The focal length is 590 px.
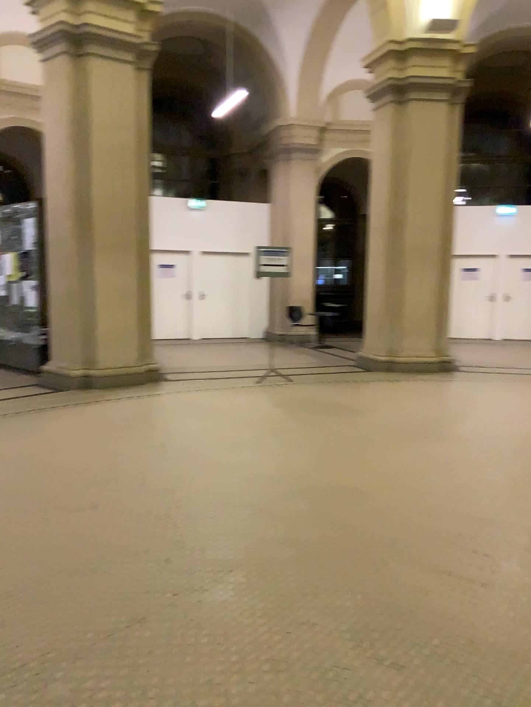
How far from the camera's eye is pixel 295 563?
2828 millimetres

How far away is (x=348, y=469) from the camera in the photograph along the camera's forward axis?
4.25 meters

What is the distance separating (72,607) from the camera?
242 centimetres

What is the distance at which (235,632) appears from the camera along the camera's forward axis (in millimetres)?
2273

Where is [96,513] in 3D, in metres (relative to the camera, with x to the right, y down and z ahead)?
(-0.97, 0.97, 3.38)

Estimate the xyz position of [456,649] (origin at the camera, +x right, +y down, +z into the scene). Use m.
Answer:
(0.73, 1.15, 2.22)

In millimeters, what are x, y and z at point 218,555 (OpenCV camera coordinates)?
(-227, 1038, 2904)

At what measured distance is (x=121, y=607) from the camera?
2428 mm

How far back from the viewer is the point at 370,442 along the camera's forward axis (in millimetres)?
4930

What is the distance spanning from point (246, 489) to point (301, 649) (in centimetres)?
168

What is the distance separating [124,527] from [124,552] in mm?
301

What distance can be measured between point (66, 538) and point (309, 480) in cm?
165

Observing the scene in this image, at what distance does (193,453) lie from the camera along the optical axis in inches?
181

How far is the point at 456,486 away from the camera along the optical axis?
3.96 meters

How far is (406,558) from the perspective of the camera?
9.56 ft

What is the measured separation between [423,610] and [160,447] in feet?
8.91
